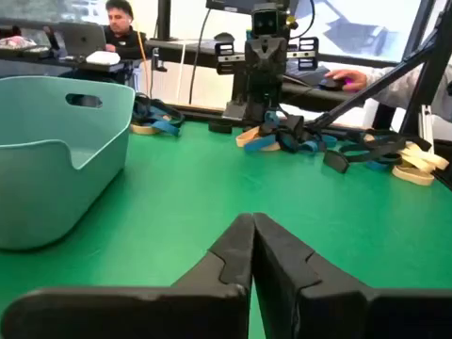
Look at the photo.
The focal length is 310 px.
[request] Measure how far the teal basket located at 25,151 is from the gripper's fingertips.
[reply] The teal basket located at 25,151 lies roughly 8.6 in from the fingertips.
